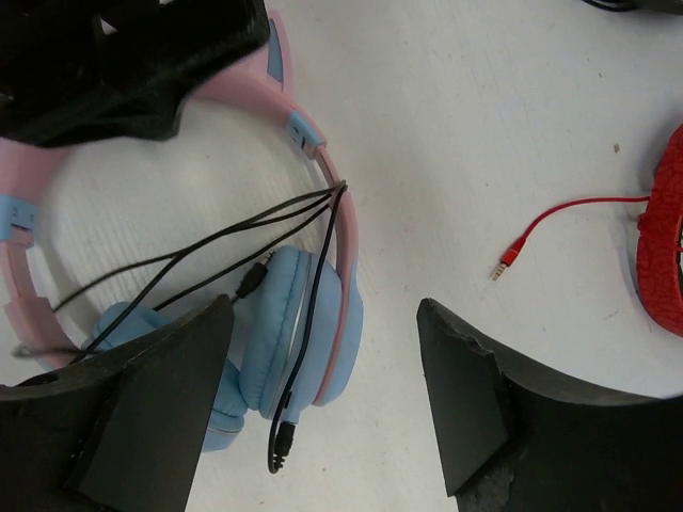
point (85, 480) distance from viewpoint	0.067 m
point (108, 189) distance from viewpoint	0.238 m
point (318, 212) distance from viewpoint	0.264 m
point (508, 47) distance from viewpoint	0.289 m
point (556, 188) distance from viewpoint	0.304 m
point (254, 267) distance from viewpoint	0.249 m
